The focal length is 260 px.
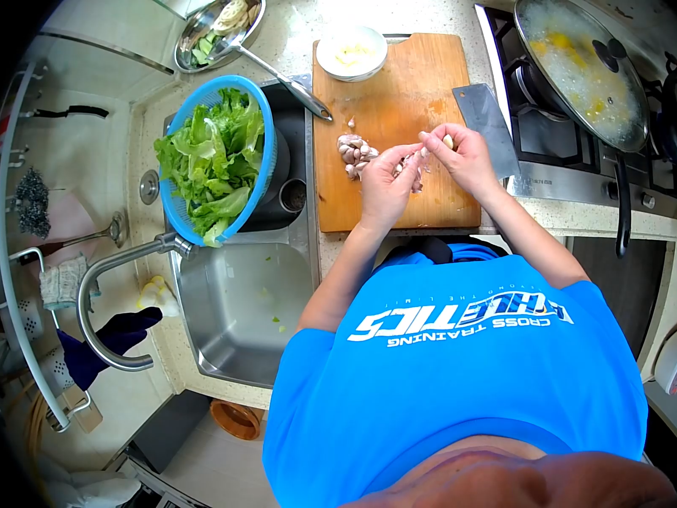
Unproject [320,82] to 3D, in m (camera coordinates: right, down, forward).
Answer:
(-0.038, -0.301, 0.385)

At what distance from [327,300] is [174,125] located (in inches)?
19.01

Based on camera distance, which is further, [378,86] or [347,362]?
[378,86]

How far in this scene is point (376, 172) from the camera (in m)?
0.297

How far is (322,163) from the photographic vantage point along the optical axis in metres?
0.416

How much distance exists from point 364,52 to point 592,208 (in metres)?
0.556

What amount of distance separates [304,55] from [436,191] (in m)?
0.369

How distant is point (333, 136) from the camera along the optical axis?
1.319 feet

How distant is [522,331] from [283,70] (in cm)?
55.5

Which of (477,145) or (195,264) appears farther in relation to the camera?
(195,264)

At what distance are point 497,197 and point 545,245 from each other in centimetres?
9.2

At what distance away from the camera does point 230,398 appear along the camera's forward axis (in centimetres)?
60.3

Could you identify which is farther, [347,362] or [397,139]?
[397,139]

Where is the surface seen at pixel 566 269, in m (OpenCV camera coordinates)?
(0.285, 0.017, 0.235)

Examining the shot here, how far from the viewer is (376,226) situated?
0.315m

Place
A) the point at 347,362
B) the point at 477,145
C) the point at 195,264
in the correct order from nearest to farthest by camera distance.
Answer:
the point at 347,362, the point at 477,145, the point at 195,264

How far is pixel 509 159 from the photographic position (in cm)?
35.5

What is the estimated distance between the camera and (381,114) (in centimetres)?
38.1

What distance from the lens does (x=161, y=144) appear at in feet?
1.307

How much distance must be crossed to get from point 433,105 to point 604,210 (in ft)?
1.477

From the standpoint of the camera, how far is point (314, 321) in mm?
364

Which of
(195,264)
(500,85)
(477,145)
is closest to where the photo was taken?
(477,145)

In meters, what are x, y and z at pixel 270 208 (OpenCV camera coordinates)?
(-0.168, -0.112, 0.622)
